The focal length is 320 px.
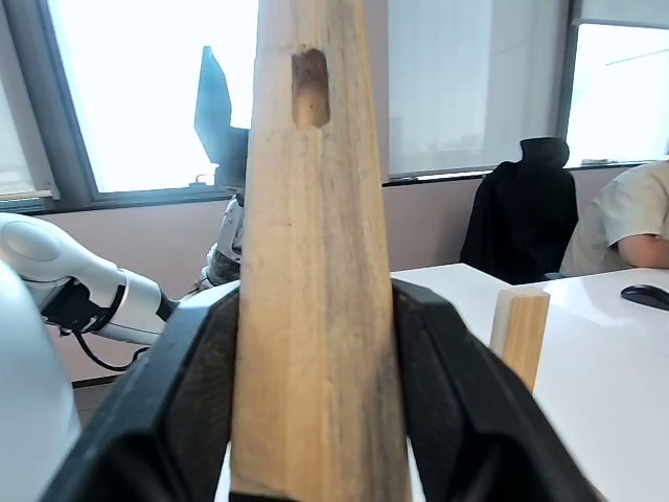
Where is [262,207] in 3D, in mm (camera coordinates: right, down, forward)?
(-19, -18, 90)

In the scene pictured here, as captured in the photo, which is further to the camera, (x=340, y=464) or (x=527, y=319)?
(x=527, y=319)

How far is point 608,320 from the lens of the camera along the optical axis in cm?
61.2

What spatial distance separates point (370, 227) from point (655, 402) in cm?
56.3

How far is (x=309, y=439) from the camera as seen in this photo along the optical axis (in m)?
0.07

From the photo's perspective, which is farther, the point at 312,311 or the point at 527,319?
the point at 527,319

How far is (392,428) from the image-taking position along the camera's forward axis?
73 mm

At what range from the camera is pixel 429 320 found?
68 mm

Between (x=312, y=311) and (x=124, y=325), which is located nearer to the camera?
(x=312, y=311)

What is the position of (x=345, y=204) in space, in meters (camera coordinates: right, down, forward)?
(0.005, -0.018, 0.088)

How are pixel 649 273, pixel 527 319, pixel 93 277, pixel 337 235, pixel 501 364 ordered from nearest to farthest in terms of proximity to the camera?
1. pixel 501 364
2. pixel 337 235
3. pixel 527 319
4. pixel 93 277
5. pixel 649 273

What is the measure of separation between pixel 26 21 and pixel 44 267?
1453 mm

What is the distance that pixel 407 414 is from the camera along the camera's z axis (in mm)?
75

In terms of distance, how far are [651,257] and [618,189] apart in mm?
238

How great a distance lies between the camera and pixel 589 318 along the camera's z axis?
0.63 metres

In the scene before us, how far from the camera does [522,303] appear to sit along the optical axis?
0.25 m

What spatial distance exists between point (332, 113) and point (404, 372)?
0.08 metres

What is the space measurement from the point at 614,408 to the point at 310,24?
0.55m

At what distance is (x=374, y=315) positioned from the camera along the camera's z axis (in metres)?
0.08

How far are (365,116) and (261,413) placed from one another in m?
0.09

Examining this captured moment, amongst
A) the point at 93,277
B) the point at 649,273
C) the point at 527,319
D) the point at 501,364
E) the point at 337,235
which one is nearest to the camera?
the point at 501,364

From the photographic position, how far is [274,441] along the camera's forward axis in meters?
0.07

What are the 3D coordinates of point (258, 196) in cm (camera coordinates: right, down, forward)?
(-2.0, -2.1, 9.1)
